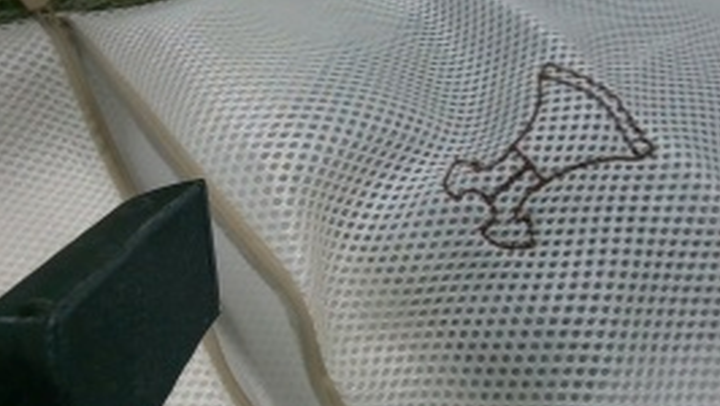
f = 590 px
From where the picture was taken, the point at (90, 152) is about 25.6cm away.
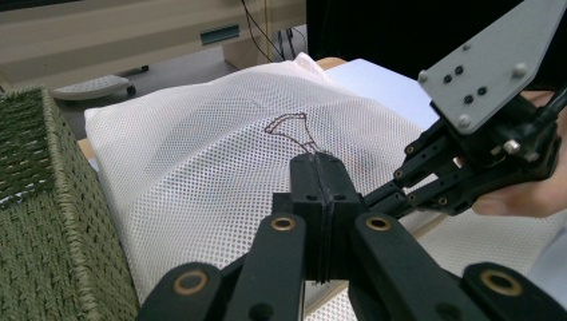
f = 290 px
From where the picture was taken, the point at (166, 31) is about 132.4cm away.
